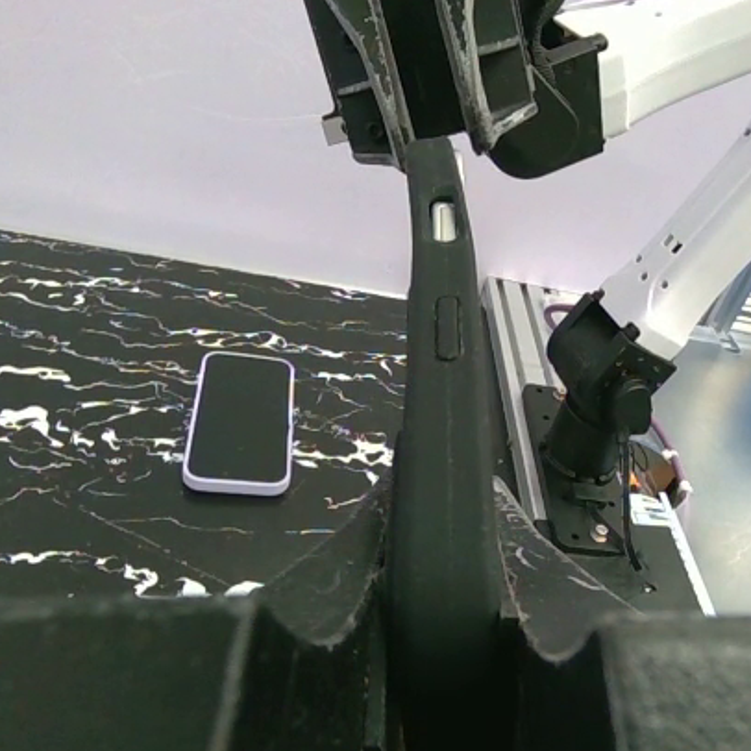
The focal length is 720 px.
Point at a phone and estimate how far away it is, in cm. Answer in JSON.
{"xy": [241, 422], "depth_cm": 55.6}
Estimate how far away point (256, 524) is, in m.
0.500
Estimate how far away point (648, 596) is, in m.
0.532
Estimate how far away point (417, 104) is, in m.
0.259
